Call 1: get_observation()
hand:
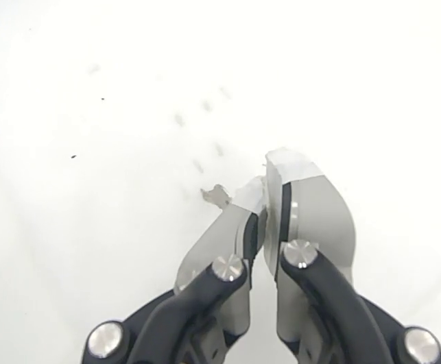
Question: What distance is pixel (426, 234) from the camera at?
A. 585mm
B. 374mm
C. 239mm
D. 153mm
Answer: D

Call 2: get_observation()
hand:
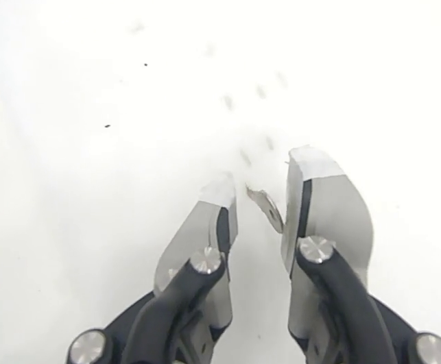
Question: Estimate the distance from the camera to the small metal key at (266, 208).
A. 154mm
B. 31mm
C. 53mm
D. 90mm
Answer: A

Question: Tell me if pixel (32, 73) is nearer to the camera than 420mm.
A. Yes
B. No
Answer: A

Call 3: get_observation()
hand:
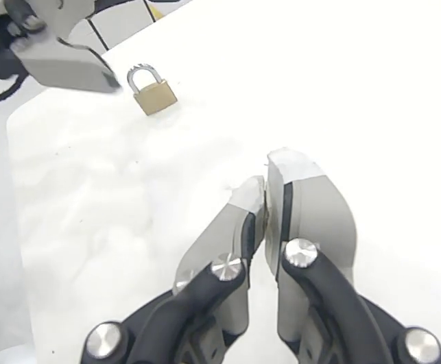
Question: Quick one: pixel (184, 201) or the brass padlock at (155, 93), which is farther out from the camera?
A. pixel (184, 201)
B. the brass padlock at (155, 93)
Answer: B

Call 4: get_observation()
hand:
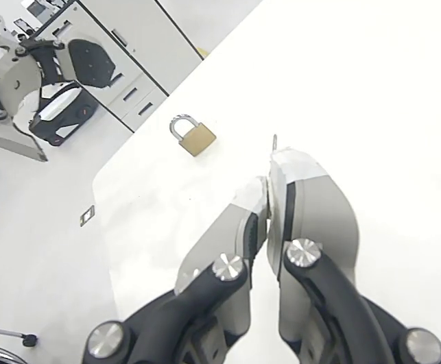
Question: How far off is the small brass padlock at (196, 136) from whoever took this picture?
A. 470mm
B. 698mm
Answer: A

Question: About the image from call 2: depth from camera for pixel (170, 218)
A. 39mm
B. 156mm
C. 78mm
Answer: B

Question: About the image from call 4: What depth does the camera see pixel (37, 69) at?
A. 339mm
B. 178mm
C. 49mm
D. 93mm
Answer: A

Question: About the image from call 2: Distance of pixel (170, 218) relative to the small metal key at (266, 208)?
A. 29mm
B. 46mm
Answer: B

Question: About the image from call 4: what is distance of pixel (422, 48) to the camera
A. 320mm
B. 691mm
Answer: A

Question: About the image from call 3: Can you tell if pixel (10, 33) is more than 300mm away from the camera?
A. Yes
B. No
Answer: B

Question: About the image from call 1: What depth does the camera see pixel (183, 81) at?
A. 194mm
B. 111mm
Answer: A

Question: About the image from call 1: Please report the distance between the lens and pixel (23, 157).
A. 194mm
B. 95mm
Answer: A

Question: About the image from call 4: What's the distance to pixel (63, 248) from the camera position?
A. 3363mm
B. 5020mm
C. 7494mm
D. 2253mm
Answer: D

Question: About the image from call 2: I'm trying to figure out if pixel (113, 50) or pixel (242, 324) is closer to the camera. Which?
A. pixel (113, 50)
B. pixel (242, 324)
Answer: B

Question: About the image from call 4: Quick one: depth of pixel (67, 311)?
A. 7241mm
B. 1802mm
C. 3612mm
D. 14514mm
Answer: B

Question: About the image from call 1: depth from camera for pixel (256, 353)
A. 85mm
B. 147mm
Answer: B

